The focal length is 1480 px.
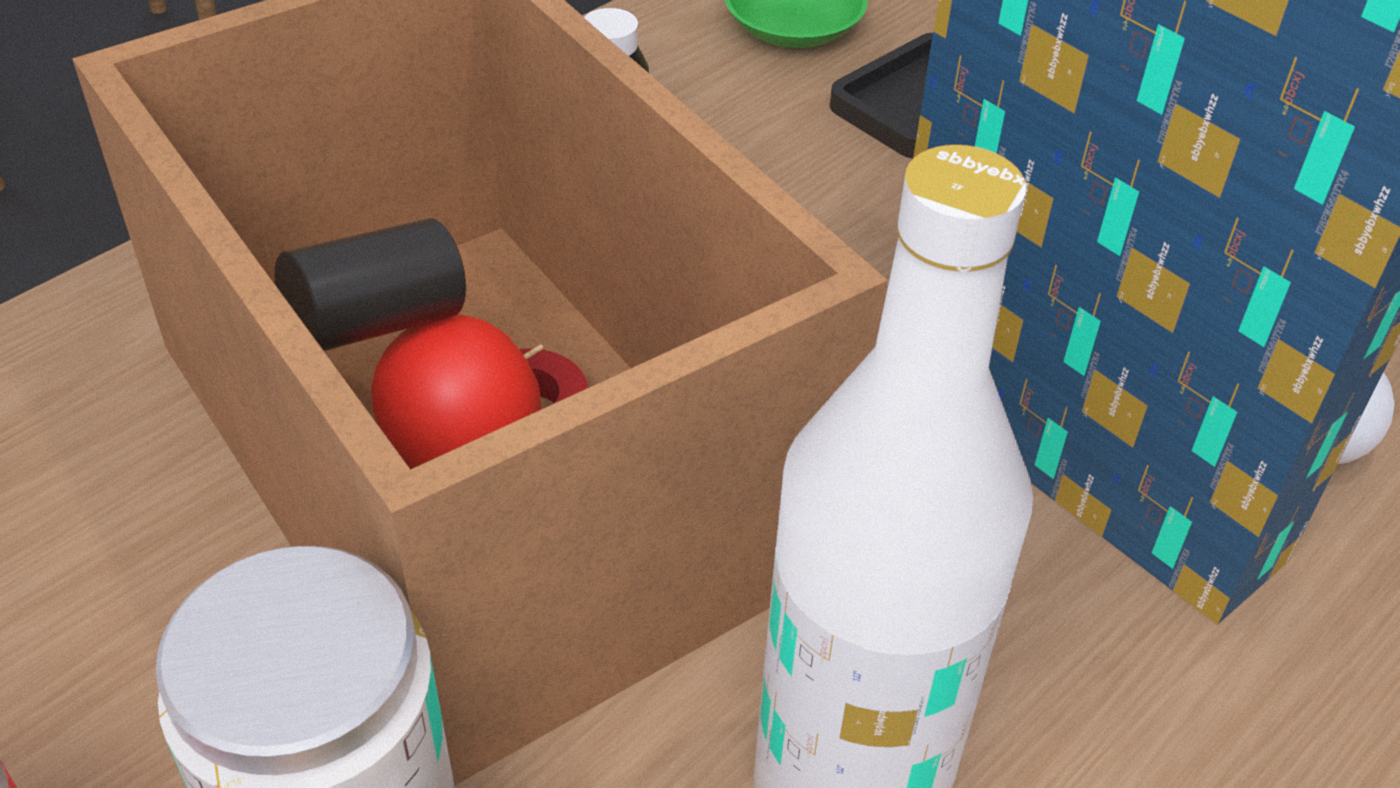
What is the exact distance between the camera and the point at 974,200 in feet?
1.197

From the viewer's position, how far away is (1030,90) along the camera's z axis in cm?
58.5

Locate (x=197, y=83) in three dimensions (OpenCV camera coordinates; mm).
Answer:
(-222, -137, 656)

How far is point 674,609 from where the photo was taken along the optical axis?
59.9cm

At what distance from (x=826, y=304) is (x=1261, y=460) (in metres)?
0.191

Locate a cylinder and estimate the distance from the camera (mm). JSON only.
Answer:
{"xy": [373, 282], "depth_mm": 597}

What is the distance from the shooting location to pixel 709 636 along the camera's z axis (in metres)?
0.631

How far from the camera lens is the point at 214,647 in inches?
17.99

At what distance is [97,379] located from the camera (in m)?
0.734

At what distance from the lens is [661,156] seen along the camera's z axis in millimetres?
625

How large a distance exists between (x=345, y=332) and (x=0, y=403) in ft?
0.770

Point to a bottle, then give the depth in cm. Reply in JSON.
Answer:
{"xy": [902, 511], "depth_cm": 41.8}

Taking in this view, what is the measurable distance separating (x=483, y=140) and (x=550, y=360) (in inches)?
5.25

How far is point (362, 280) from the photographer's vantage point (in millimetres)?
594

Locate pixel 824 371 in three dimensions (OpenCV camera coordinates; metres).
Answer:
(0.047, -0.008, 0.555)

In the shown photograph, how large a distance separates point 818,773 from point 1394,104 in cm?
28.9

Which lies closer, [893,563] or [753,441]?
[893,563]

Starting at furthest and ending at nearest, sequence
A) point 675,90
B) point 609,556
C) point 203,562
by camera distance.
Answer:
point 675,90
point 203,562
point 609,556

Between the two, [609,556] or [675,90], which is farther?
[675,90]
